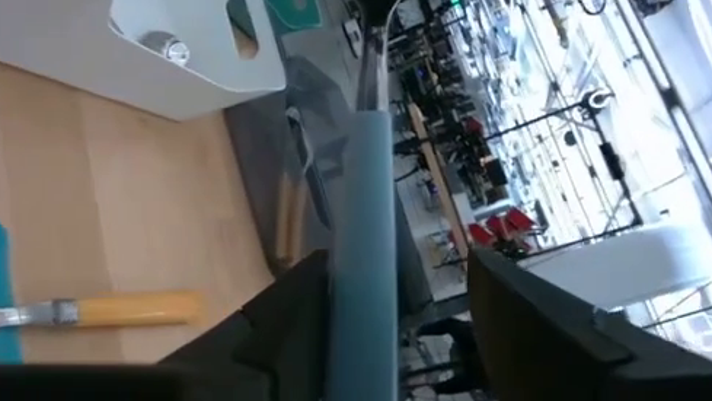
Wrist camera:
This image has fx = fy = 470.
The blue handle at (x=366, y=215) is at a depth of 0.1 m.
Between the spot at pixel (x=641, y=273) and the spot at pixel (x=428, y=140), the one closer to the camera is the spot at pixel (x=428, y=140).
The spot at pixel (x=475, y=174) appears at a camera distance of 3.3 m.
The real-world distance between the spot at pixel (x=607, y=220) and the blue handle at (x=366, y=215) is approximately 3.9 m.
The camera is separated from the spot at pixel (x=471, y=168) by 3.2 m.
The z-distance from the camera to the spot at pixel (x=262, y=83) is 0.3 m.
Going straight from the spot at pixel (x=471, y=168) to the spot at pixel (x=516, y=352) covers 3.2 m.
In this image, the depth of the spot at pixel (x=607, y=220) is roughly 3.5 m.
